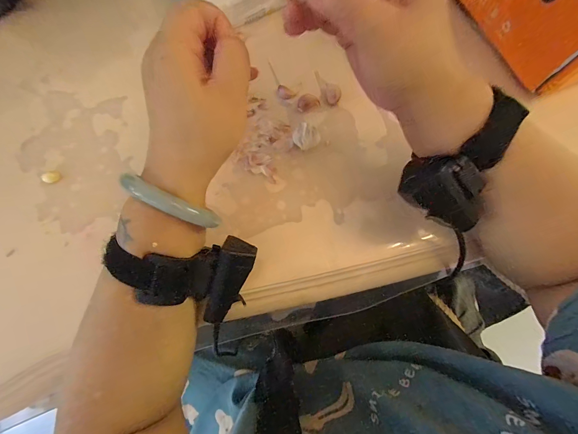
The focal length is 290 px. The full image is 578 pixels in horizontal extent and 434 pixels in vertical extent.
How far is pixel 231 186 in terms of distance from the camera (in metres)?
0.304

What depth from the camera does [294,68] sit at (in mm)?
346

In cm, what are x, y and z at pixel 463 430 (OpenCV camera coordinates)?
(14.1, 17.2, 23.5)

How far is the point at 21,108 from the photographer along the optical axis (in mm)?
329

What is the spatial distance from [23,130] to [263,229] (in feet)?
0.941

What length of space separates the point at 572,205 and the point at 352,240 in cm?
18.4

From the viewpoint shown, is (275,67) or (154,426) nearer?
(154,426)

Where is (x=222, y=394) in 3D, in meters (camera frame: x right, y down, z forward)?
(-0.109, 0.291, 0.478)

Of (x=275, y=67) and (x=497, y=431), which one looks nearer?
(x=497, y=431)

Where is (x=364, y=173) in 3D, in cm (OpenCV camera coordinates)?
(8.1, -4.6, 31.0)

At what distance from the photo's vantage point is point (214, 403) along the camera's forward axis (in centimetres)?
48.4

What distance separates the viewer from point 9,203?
0.980ft

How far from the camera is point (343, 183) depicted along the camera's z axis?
307mm

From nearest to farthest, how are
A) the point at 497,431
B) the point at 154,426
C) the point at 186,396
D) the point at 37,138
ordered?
the point at 497,431 < the point at 154,426 < the point at 37,138 < the point at 186,396

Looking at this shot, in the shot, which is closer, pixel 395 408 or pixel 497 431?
pixel 497 431

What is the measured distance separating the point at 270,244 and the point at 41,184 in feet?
0.807

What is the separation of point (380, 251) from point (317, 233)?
67 millimetres

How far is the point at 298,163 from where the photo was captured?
1.016ft

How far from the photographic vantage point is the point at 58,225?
293mm

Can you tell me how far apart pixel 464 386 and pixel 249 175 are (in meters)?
0.285

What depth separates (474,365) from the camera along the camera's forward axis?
27.2 centimetres

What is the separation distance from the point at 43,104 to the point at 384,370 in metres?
0.505

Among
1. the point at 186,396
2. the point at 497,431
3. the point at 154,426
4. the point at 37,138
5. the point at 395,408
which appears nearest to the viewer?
the point at 497,431
